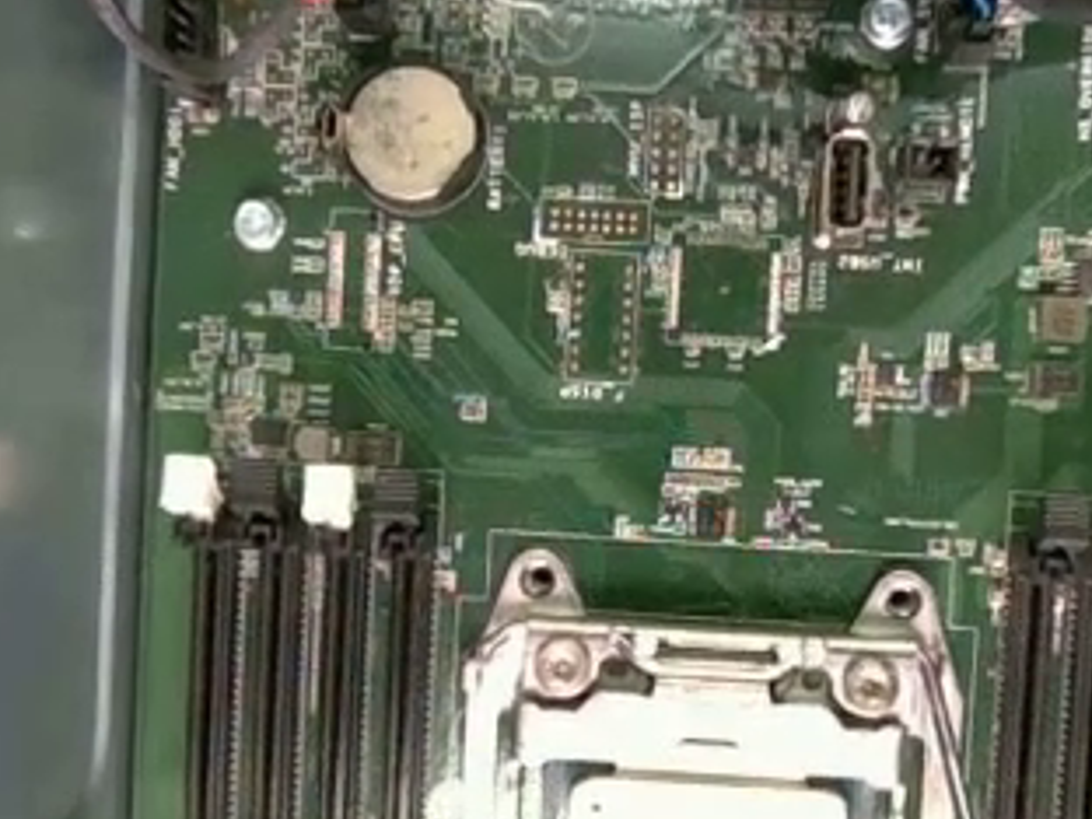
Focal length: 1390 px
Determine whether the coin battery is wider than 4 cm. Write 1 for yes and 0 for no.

0

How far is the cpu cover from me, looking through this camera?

Approx. 20.8 cm

